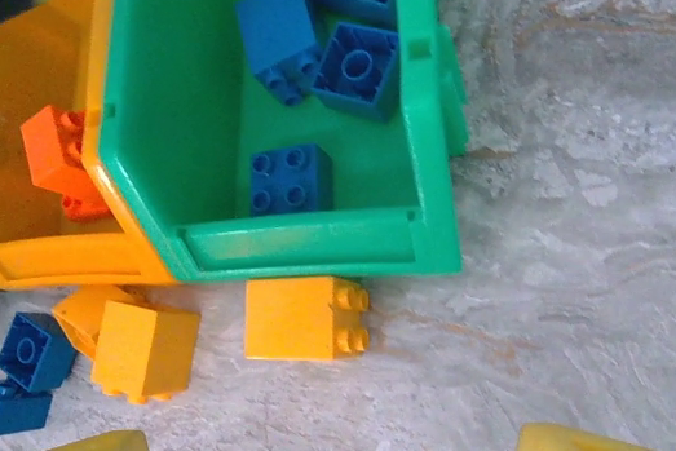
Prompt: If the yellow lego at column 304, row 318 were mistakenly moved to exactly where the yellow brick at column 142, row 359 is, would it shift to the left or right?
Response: left

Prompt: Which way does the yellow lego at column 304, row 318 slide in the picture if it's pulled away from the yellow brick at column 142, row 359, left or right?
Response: right

